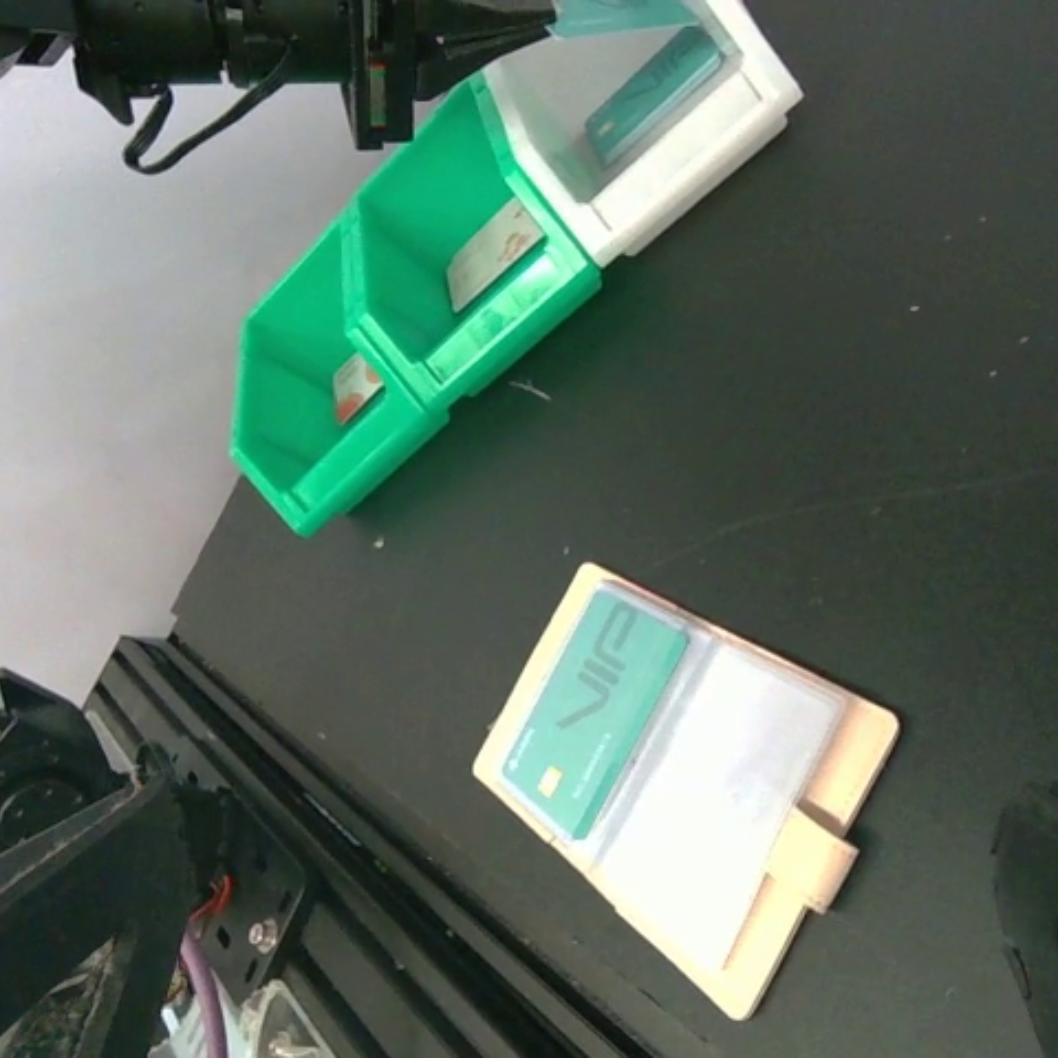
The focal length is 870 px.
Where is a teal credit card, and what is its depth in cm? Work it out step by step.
Location: (567, 759)
Edge pixels: (540, 811), (645, 610)
Size in the image = sqrt((645 - 540)**2 + (811 - 610)**2) = 227 px
True size ~ 8.8 cm
Depth = focal length * true size / size in the image = 870 * 8.8 / 227 = 33.7 cm
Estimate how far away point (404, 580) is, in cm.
47.8
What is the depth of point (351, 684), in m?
0.472
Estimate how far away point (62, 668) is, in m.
0.700
